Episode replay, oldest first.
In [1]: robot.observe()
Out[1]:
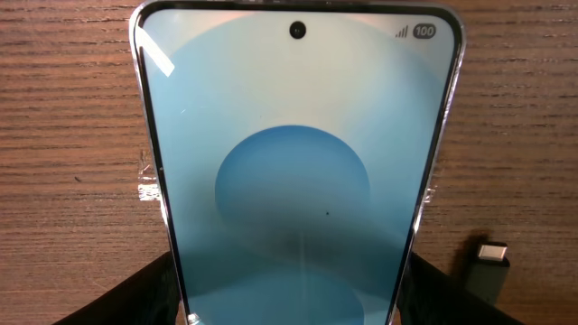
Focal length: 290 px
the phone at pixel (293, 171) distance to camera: 0.07 metres.
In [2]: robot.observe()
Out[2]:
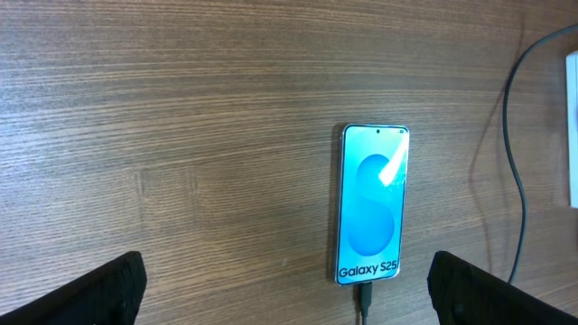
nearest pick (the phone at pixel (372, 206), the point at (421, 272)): The phone at pixel (372, 206).
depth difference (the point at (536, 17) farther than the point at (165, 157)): 0.12 metres.
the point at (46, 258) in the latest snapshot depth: 0.19 metres.
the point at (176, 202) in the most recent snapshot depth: 0.21 metres.
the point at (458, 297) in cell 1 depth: 0.06 metres.
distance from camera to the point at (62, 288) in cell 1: 0.11 metres.
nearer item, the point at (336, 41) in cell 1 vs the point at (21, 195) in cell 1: The point at (336, 41) in cell 1.
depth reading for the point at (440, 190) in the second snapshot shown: 0.31 metres.
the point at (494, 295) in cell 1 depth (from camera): 0.10 metres.
